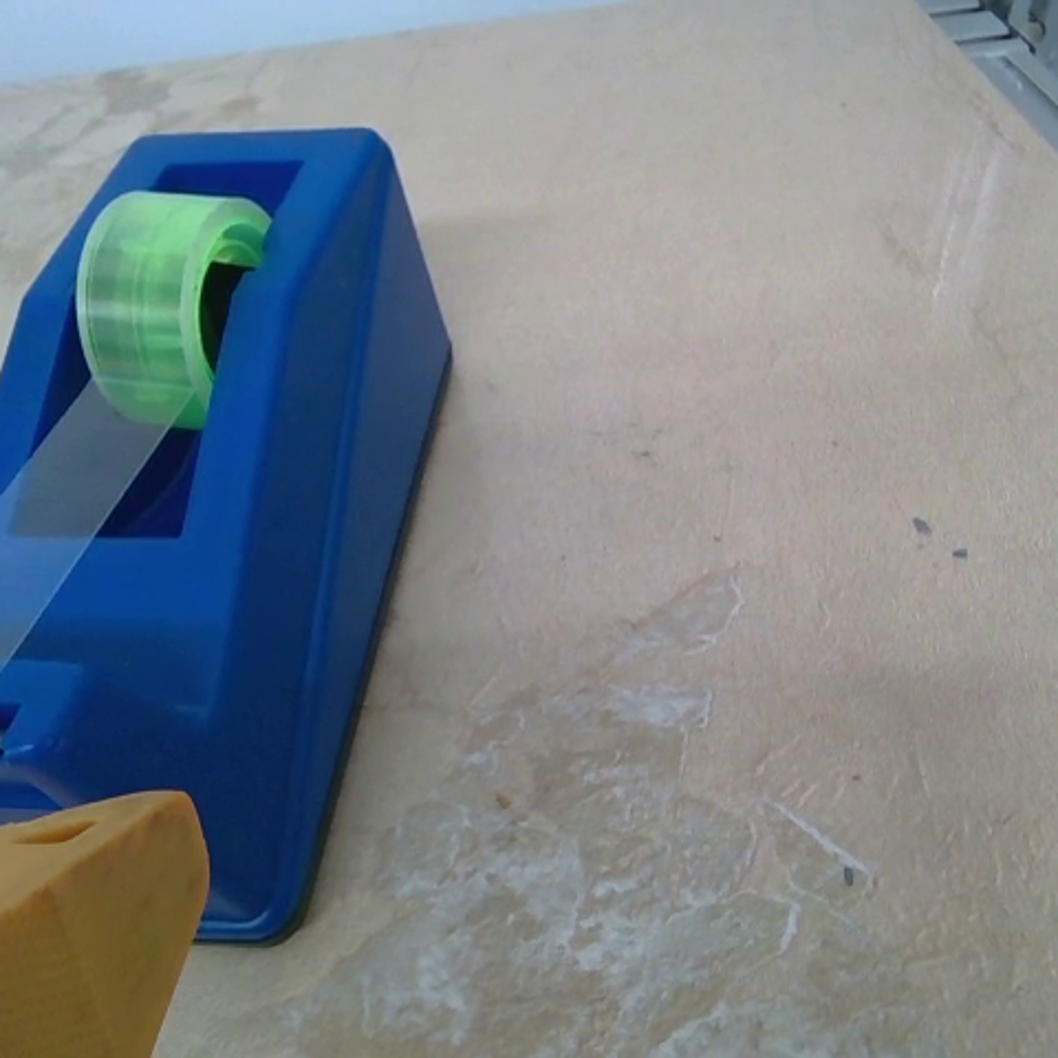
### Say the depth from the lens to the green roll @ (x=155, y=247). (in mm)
143mm

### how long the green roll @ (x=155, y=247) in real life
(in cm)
4.0cm

